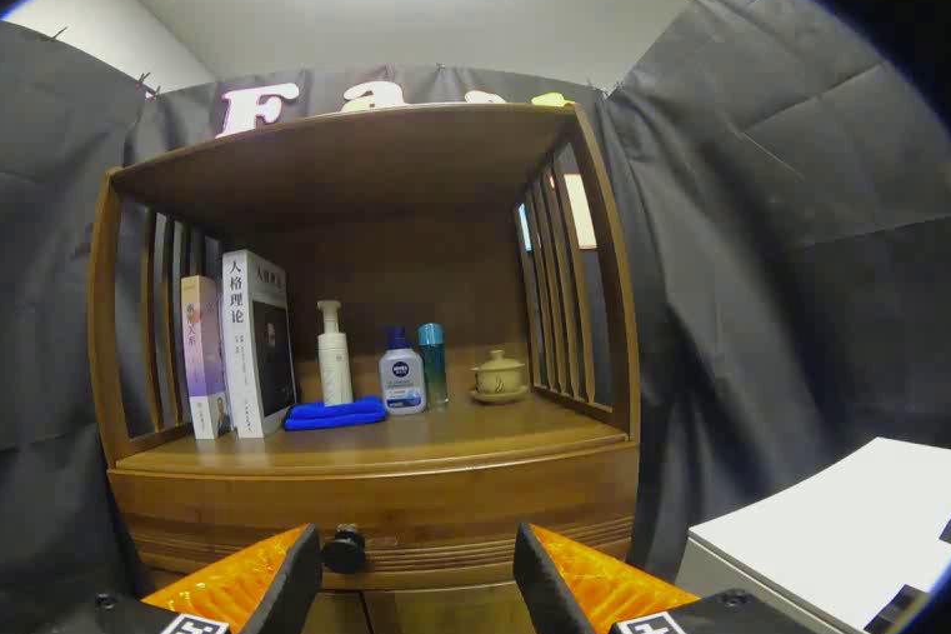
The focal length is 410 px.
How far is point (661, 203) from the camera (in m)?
1.066
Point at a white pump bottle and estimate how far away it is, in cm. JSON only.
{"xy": [334, 342], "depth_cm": 58.2}
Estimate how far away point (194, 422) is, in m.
0.467
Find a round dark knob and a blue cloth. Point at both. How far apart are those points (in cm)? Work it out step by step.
Round dark knob: at (345, 548), depth ≈ 30.5 cm
Blue cloth: at (311, 417), depth ≈ 51.4 cm
Difference in the image plane ≈ 12.8 cm
Depth difference = 51.4 − 30.5 = 20.9 cm
Distance = √(difference in the image plane² + depth difference²) = √(12.8² + 20.9²) = 24.5 cm
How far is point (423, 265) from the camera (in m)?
0.685
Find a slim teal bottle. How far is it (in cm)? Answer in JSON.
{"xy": [429, 335], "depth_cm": 59.0}
